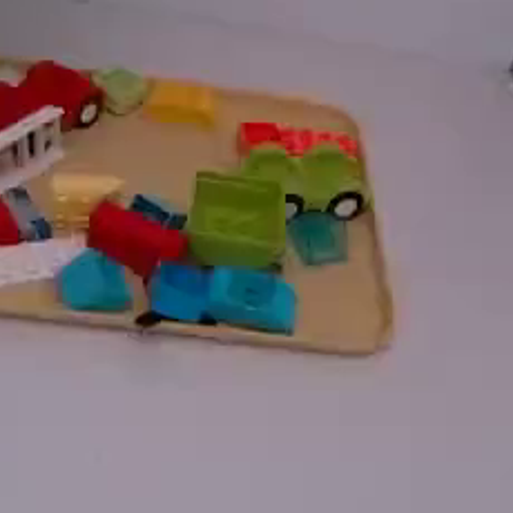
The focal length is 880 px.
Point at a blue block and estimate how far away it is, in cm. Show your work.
Location: (90, 282)
Edge pixels: (59, 281), (126, 281)
Span in pixels = 126 - 59 = 67 px
Physical span ≈ 4.2 cm
Distance = focal length * physical span / span in pixels = 880 * 4.2 / 67 = 55.2 cm
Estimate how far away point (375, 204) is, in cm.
69.1
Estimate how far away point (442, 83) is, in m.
0.85
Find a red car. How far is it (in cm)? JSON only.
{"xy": [50, 85], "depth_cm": 67.7}
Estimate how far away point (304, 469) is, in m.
0.50
